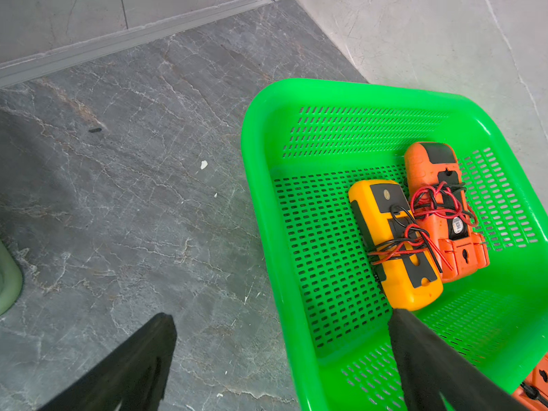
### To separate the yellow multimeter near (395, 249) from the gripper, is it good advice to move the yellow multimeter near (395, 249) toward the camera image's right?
yes

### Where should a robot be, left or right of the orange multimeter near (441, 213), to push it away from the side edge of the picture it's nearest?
right

